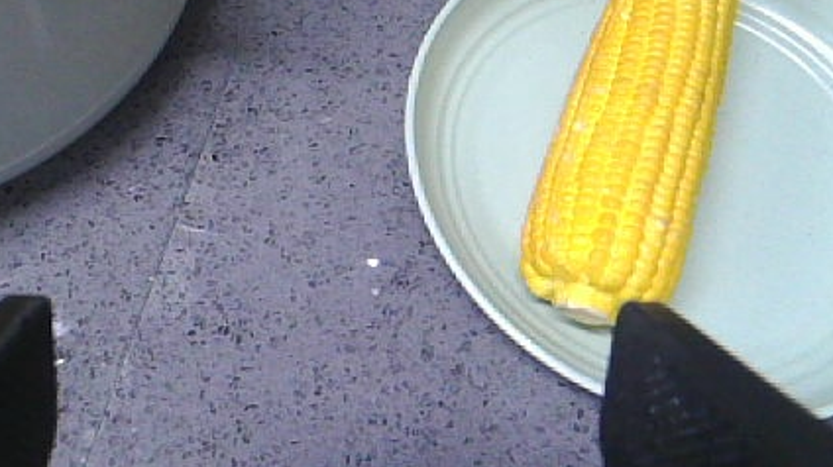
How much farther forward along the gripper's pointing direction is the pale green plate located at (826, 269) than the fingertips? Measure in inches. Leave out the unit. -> 7.8
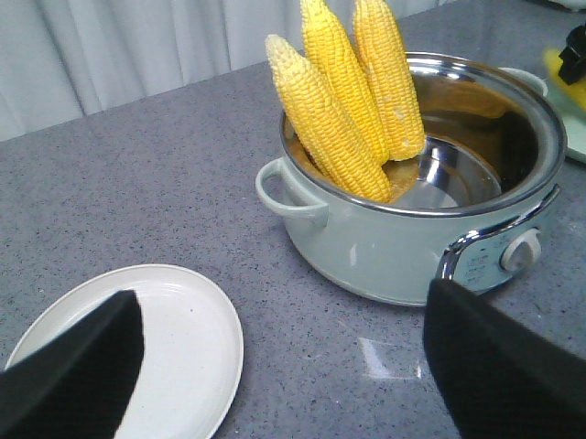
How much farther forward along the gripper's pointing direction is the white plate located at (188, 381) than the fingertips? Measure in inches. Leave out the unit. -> 7.6
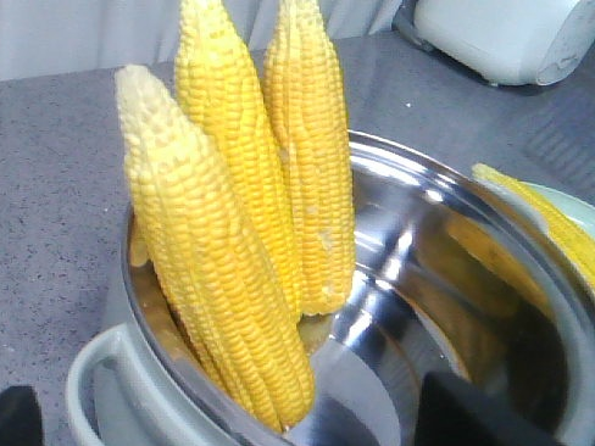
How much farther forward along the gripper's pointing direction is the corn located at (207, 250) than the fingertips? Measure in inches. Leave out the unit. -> 4.9
